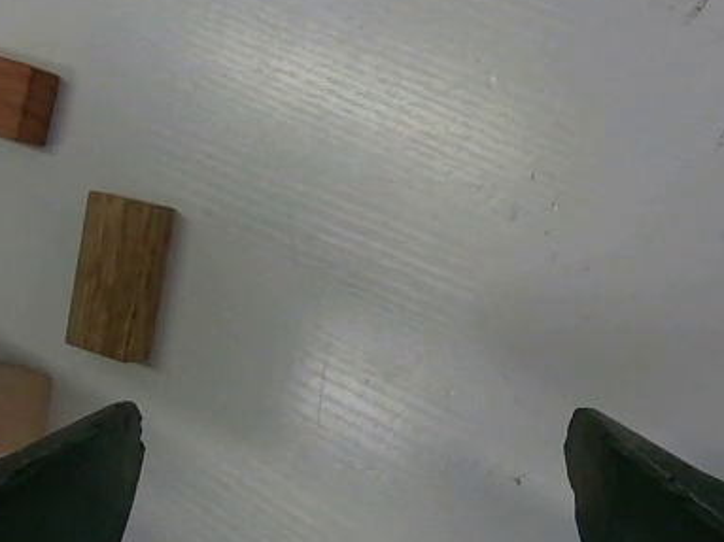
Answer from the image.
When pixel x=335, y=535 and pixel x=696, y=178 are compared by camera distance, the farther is pixel x=335, y=535.
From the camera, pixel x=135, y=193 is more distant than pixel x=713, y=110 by 0.075 metres.
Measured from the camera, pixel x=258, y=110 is 0.268 metres away.
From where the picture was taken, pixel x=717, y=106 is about 0.212 metres away.
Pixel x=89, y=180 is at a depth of 0.296 metres.
